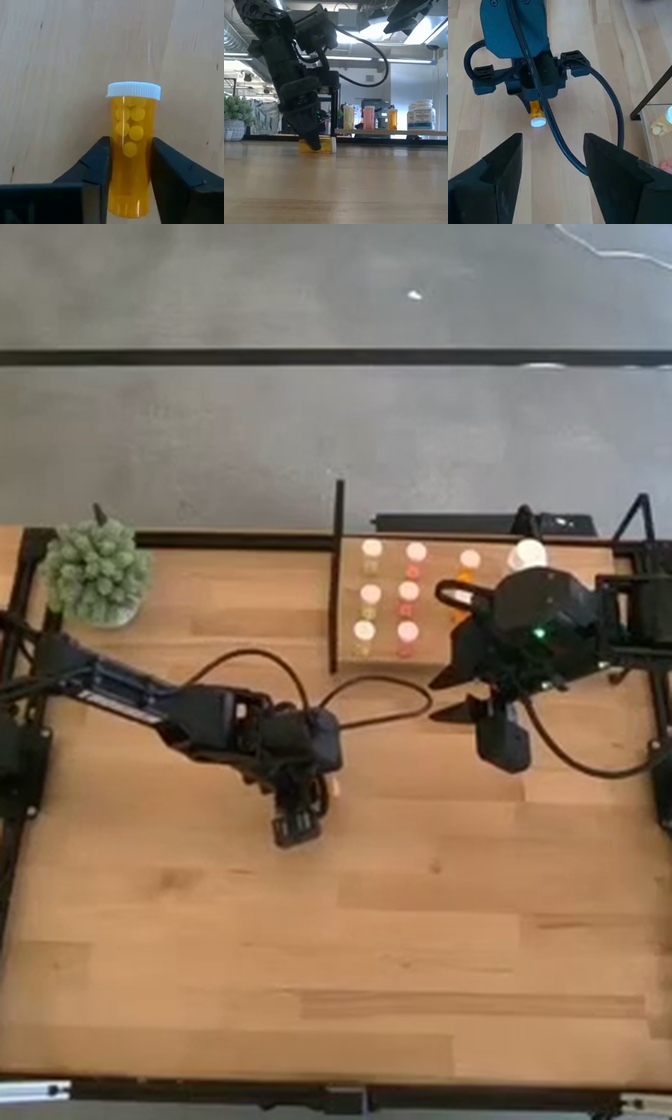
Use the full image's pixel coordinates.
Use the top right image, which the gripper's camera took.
| TCP approach offset of the amber bottle at [535, 112] | 23 cm |
